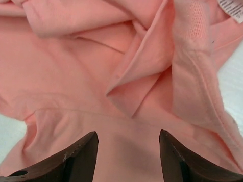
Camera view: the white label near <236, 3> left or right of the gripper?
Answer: right
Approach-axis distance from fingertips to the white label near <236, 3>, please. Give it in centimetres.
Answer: approximately 10 cm
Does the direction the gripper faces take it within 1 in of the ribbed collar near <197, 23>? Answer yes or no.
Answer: no
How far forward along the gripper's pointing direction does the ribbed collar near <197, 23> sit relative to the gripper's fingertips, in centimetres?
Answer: approximately 3 cm
